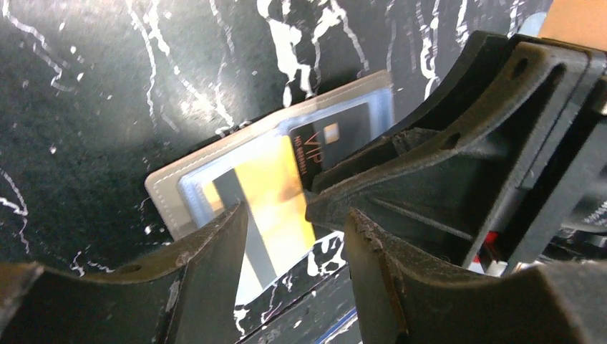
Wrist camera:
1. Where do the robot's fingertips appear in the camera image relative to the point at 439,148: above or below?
below
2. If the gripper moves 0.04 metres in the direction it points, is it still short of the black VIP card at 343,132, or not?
yes
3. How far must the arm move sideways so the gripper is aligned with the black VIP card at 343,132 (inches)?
right 1.2 inches
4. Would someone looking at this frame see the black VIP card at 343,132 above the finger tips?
yes
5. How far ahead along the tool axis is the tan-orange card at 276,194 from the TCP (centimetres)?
2.3 centimetres
